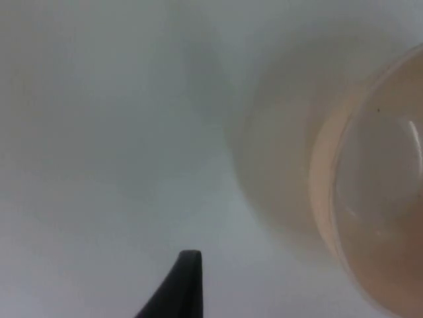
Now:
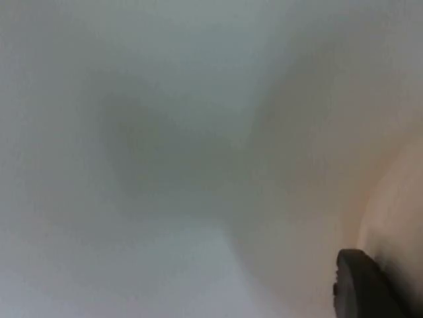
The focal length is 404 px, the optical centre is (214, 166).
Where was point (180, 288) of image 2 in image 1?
[183, 217]
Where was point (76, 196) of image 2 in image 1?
[121, 155]
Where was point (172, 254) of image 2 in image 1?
[178, 194]
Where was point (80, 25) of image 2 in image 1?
[123, 58]
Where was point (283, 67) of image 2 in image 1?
[241, 78]
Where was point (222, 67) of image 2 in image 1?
[203, 79]
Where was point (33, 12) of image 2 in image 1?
[98, 52]
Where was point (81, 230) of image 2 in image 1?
[123, 176]
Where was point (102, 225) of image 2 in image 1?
[135, 174]
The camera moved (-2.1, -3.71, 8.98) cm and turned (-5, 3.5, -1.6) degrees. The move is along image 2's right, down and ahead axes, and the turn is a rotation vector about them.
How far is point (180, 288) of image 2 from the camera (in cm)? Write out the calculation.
In image 1: (183, 217)
Lens distortion: small
Corrected for the turn = (183, 217) rotated by (5, -3.5, 1.6) degrees = (157, 180)
Shift in y = 180 − 288 = -108 px
Pixels from centre = 180 − 166 = 14 px
Depth = (focal length × move down − pixels from centre × move ahead) ÷ shift = (404 × (-3.71) − 14 × 8.98) ÷ (-108) = (-1498.84 − 125.72) ÷ (-108) = -1624.56 ÷ (-108) = 15.0 cm
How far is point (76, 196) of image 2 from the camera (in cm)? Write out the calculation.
In image 1: (121, 155)
Lens distortion: small
Corrected for the turn = (121, 155) rotated by (5, -3.5, 1.6) degrees = (95, 116)
Shift in y = 116 − 196 = -80 px
Pixels from centre = 116 − 166 = -50 px
Depth = (focal length × move down − pixels from centre × move ahead) ÷ shift = (404 × (-3.71) − (-50) × 8.98) ÷ (-80) = (-1498.84 − (-449)) ÷ (-80) = -1049.84 ÷ (-80) = 13.1 cm
